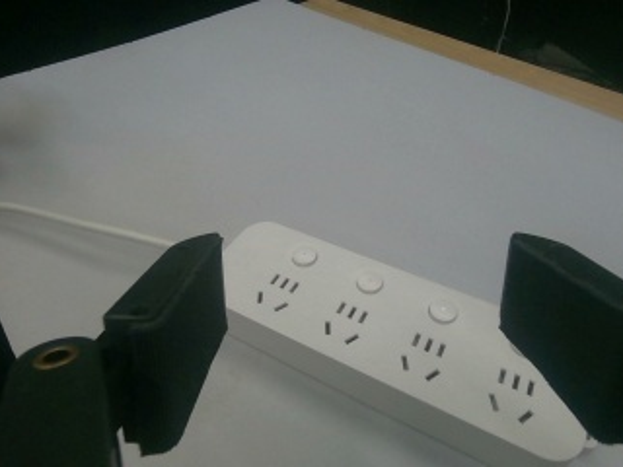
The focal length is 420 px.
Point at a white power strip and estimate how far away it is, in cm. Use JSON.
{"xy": [398, 339], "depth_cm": 21.0}
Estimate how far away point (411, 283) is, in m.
0.23
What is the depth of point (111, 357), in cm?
6.6
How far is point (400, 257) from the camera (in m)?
0.29
